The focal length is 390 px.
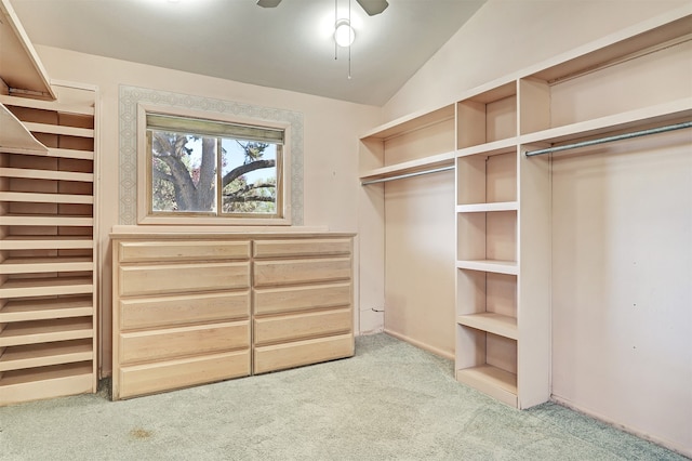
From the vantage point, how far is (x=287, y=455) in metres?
1.89

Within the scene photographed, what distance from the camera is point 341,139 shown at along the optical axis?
12.8ft

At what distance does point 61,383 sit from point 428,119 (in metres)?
3.30

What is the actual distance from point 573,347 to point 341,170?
247 centimetres

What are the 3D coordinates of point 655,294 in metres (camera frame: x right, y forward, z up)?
(1.60, 2.02, -0.33)

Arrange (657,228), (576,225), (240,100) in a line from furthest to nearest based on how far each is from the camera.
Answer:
(240,100) → (576,225) → (657,228)

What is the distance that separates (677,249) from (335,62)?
2.73 metres

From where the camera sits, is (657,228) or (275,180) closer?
(657,228)

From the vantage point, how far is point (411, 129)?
369 centimetres

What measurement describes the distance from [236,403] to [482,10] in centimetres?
328

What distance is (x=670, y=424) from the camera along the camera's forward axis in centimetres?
196

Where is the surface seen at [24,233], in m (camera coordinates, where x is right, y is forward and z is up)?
(-2.22, 2.69, -0.02)

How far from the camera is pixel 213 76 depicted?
3256 mm

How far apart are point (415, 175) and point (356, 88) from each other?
104 cm

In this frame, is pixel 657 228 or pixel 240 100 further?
pixel 240 100

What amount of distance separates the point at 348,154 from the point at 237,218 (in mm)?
1299

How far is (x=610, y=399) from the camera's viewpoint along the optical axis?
86.8 inches

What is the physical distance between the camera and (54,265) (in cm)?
247

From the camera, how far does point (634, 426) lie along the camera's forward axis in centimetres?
210

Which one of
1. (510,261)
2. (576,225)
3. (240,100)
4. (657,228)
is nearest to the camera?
(657,228)

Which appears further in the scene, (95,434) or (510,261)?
(510,261)

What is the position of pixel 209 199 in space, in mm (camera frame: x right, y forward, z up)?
(-1166, 3330, 263)

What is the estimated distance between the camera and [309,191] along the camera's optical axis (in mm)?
3729
